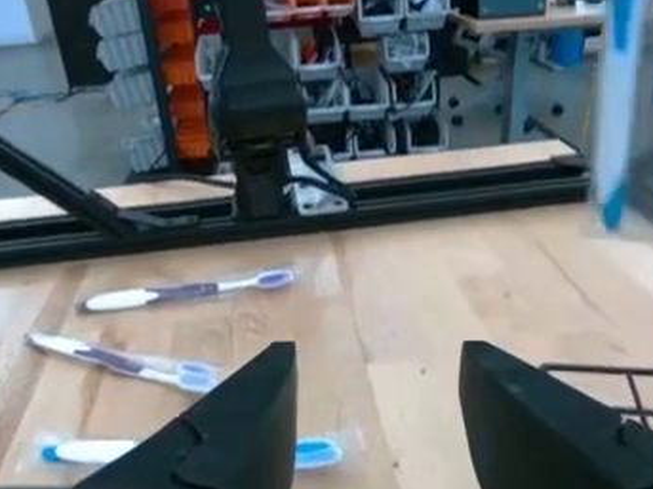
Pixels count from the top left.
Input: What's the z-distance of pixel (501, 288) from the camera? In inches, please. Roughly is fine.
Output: 20
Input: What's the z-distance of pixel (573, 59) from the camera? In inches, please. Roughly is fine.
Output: 151
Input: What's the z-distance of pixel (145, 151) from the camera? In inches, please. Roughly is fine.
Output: 108
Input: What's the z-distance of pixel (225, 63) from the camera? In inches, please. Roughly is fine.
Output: 21
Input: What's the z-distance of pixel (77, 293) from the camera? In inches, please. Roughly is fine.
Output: 21
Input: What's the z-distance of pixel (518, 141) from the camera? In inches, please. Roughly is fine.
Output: 105
